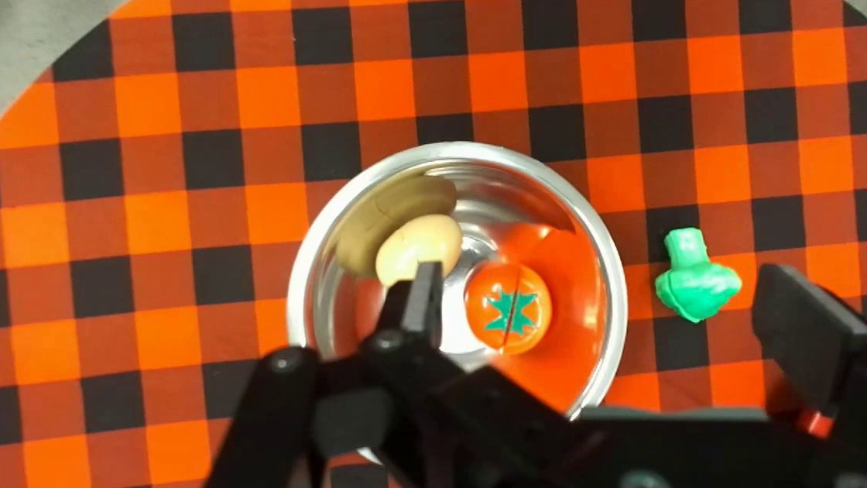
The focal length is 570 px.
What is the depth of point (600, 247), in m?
0.342
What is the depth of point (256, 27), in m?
0.403
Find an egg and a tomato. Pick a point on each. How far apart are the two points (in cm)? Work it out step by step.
Egg: at (419, 243), depth: about 37.2 cm
Tomato: at (508, 310), depth: about 37.5 cm
Offset in the image plane: about 7.4 cm
Depth offset = 37.5 - 37.2 = 0.3 cm
Total distance = sqrt(offset in the image plane^2 + depth offset^2) = sqrt(7.4^2 + 0.3^2) = 7.4 cm
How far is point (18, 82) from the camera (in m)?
1.099
